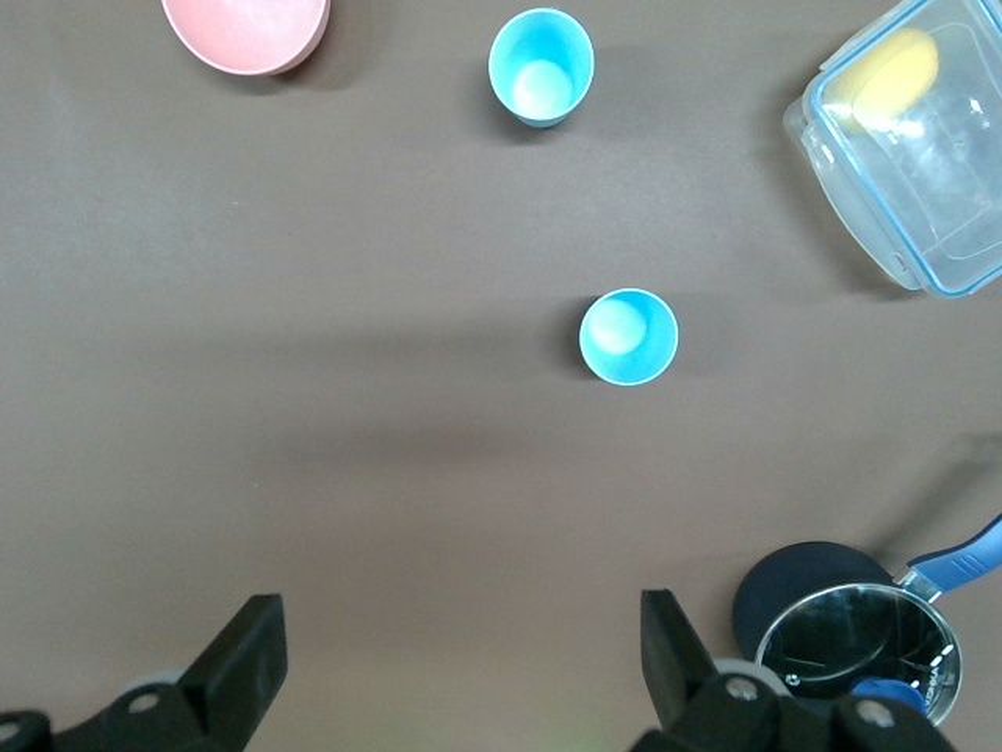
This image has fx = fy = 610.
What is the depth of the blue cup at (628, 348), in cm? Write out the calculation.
True size ≈ 8.1 cm
Edge pixels: (628, 289), (628, 384)
Size in the image = 384 - 289 = 95 px
Distance from the camera = focal length · true size / size in the image = 610 · 8.1 / 95 = 52.0 cm
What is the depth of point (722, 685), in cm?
10.6
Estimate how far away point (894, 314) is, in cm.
53.5
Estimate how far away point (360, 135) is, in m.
0.535
